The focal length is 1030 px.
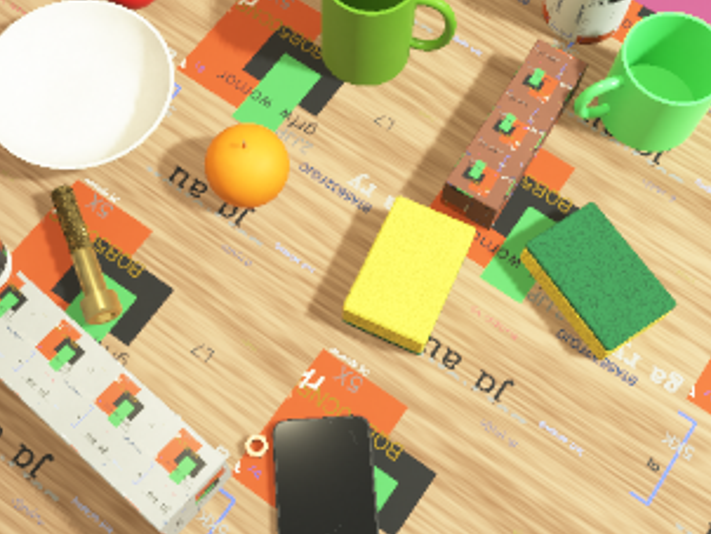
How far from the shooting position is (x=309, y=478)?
2.623 feet

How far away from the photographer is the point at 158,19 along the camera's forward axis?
95.3cm

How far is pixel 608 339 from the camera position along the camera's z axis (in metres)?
0.822

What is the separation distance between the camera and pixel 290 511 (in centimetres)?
79.0

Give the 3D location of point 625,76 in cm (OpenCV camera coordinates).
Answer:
(22.2, -15.7, 85.9)

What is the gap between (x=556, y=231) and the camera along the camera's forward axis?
33.63 inches

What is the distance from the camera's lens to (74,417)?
0.750 m

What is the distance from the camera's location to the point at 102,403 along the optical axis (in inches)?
29.72

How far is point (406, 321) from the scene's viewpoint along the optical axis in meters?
0.818

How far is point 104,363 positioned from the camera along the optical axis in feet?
2.512
